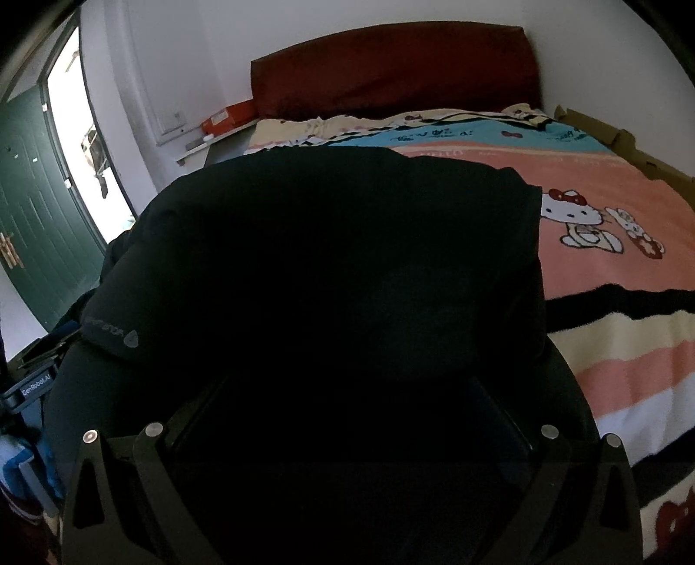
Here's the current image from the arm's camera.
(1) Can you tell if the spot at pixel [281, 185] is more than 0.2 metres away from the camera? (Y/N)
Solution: N.
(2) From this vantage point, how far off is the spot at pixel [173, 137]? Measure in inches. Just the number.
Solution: 35
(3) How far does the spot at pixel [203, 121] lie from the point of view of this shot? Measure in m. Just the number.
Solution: 1.05
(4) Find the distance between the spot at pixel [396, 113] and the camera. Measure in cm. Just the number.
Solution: 101
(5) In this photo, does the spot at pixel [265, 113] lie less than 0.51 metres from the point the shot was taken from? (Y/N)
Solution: N.
